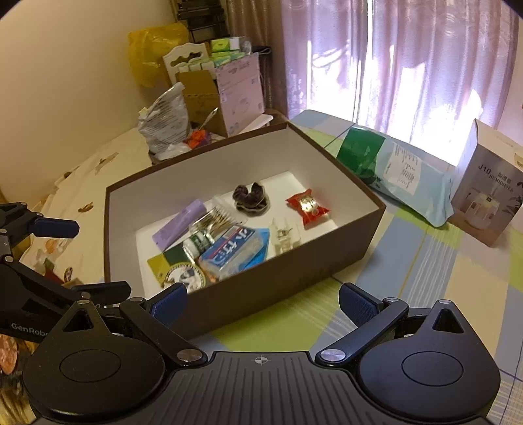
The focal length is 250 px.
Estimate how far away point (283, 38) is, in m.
1.26
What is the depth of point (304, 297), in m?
0.33
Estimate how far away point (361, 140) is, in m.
0.43
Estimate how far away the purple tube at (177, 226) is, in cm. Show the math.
True span ~ 11.5 cm
Opposite edges: (156, 245), (204, 203)
Span in pixels = sqrt((204 - 156)**2 + (245 - 203)**2) = 64 px
Distance = focal length * true span / span in pixels = 250 * 11.5 / 64 = 44.9 cm
